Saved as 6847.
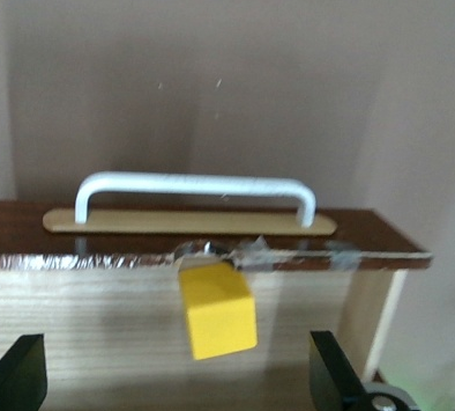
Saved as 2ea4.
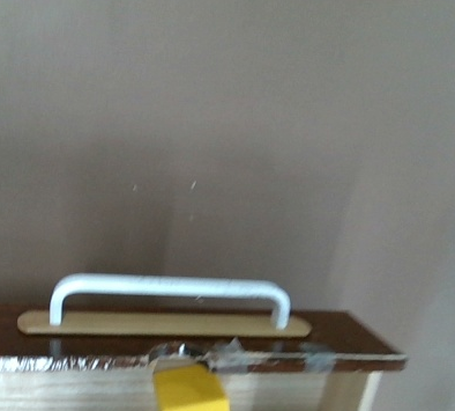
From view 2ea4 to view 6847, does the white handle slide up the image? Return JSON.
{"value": "yes"}
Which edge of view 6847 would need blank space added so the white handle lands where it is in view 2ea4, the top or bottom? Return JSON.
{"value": "top"}
